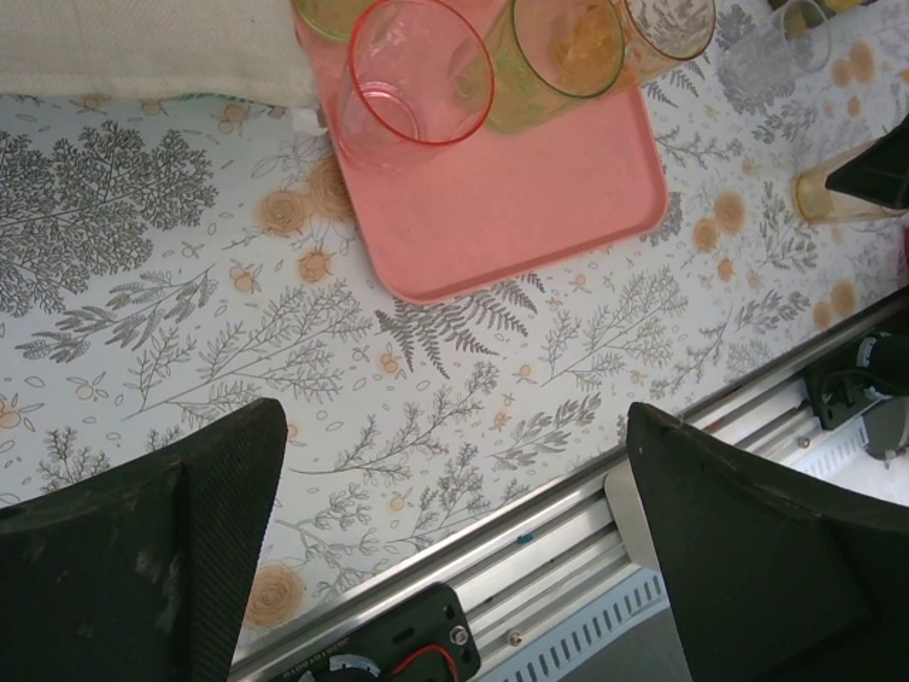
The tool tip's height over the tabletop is 231 mm.
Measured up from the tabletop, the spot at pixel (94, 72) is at 81 mm.
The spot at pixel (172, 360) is 0 mm above the tabletop.
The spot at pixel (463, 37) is 85 mm above the tabletop.
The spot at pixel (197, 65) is 80 mm above the tabletop.
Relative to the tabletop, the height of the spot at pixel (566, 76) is 23 mm.
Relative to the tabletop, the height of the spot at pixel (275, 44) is 82 mm.
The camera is 368 mm above the tabletop.
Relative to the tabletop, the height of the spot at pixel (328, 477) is 0 mm.
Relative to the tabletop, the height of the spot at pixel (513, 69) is 82 mm.
